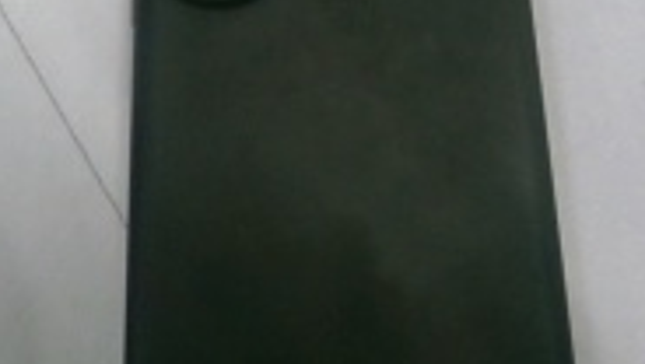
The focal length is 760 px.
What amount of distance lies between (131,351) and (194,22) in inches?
2.41

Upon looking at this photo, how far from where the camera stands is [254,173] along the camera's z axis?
139 millimetres

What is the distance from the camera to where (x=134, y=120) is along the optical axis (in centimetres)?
14.1

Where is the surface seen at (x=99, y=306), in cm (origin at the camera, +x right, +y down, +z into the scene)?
(-4.2, 2.3, 14.4)

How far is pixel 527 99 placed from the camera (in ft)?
0.48

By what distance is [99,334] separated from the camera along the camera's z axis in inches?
5.63

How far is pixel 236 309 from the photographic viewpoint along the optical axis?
0.14 metres

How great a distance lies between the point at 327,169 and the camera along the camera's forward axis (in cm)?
14.0

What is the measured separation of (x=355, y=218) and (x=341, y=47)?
33 mm

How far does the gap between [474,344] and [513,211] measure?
25 millimetres

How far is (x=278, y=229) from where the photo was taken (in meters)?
0.14

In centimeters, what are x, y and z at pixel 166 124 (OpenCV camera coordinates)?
(-2.9, -1.1, 14.0)

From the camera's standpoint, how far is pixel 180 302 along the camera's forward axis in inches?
5.29

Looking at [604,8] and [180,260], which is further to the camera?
[604,8]

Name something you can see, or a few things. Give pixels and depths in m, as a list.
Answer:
- phone case [341, 180]: 0.140 m

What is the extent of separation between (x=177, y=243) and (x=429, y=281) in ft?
0.15
